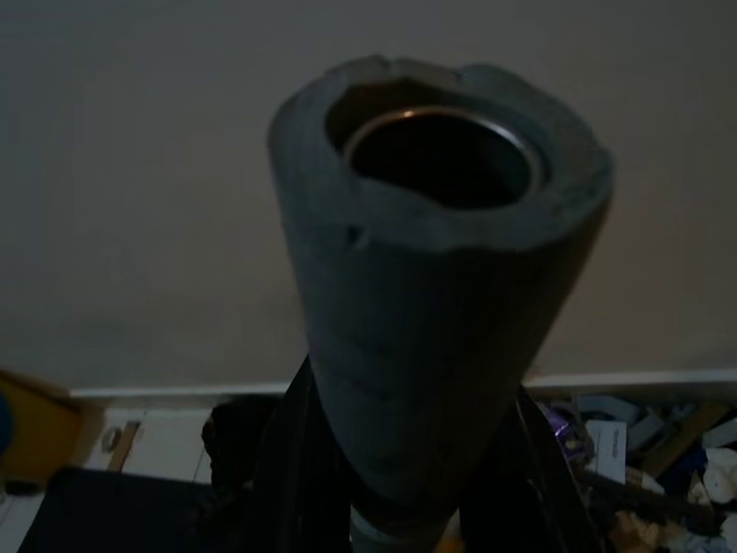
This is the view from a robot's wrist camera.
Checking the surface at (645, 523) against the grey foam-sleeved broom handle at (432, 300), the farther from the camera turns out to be the surface at (645, 523).
